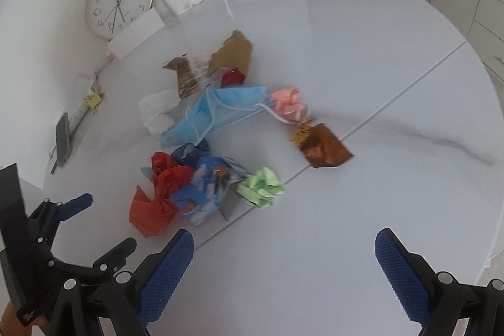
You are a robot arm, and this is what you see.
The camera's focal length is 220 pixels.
Question: What is the depth value of the pale blue face mask?
Answer: approx. 0.264 m

Question: the crumpled green paper ball how wide
Answer: approx. 0.039 m

Question: Of the round white table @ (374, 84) and the brown foil wrapper, which is a longer way from the camera?
Answer: the round white table

Question: Quick one: depth of the crumpled green paper ball?
Answer: approx. 0.221 m

